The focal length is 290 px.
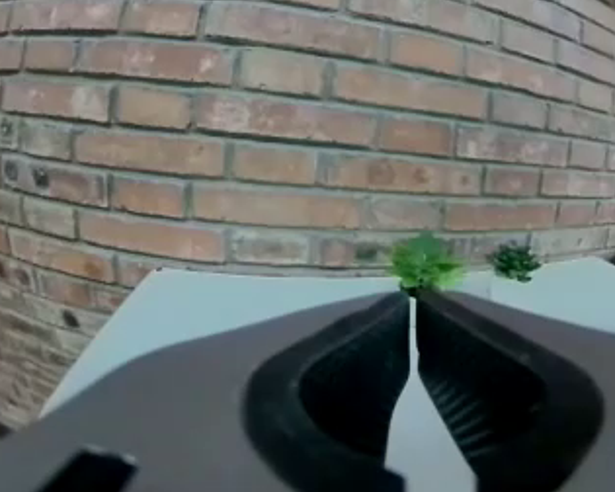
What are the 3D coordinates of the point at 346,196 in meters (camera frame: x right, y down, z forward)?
(0.050, -0.064, 0.389)

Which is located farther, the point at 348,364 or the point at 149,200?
the point at 149,200

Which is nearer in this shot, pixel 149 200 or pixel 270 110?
pixel 270 110

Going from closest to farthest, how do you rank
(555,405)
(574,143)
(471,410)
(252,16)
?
(555,405)
(471,410)
(252,16)
(574,143)

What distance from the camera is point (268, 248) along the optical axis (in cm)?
42.2

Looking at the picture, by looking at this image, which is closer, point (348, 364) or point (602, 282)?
point (348, 364)

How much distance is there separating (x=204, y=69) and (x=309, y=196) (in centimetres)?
20.8

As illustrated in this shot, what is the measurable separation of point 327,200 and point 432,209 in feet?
0.496

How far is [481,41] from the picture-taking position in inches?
11.43

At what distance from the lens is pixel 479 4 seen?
0.873 feet

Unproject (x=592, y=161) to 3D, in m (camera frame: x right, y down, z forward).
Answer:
(0.507, -0.122, 0.355)

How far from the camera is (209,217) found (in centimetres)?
40.7

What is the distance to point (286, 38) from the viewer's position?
310mm

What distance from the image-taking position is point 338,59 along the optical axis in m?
0.317

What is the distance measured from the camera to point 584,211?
39.6cm

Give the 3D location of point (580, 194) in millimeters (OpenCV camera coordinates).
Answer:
(486, -62, 382)

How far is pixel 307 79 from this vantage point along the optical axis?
12.97 inches

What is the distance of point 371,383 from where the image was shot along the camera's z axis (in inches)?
3.63

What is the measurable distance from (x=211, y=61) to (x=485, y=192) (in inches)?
16.63

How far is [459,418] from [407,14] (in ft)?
1.347

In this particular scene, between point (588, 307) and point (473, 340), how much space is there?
1.355ft

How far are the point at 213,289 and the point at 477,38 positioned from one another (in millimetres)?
494

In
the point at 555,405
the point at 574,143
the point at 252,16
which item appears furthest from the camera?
the point at 574,143
